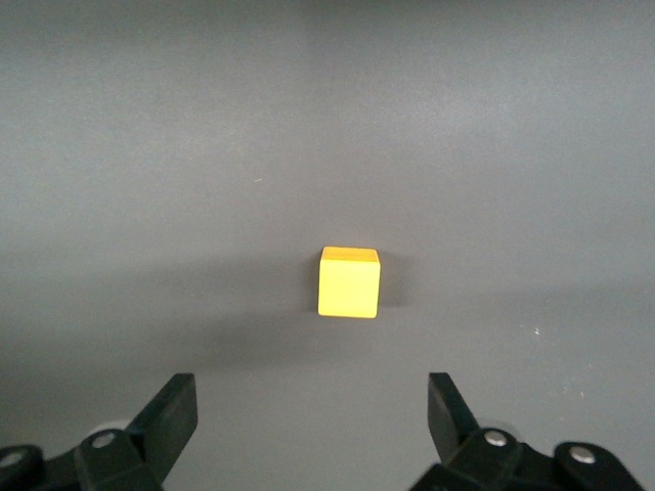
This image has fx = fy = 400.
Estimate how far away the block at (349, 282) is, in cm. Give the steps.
Physical size ≈ 5.4 cm
Edges: (317, 280), (381, 284)
Apparent size = √((381 − 317)² + (284 − 280)²) = 64 px
Distance from the camera = focal length × physical size / apparent size = 400 × 5.4 / 64 = 33.8 cm
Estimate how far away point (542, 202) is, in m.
0.36
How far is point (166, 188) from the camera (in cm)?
37.2
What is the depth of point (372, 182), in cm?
36.4
